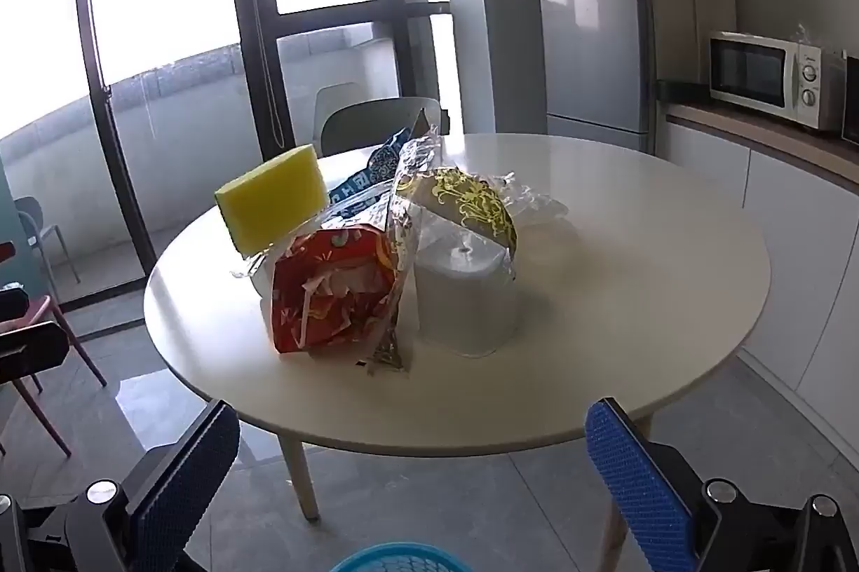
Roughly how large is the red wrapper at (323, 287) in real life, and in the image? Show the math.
Physical size: about 8.2 cm
Endpoints: (272, 295), (394, 278)
Size in pixels = sqrt((394 - 272)^2 + (295 - 278)^2) = 123 px
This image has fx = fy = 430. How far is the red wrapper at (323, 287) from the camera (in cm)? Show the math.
Depth = focal length * physical size / size in pixels = 430 * 8.2 / 123 = 28.7 cm
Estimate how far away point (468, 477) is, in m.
0.972
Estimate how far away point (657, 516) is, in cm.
7.1
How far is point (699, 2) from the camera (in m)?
1.025
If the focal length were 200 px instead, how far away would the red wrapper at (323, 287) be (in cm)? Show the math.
Depth = focal length * physical size / size in pixels = 200 * 8.2 / 123 = 13.3 cm
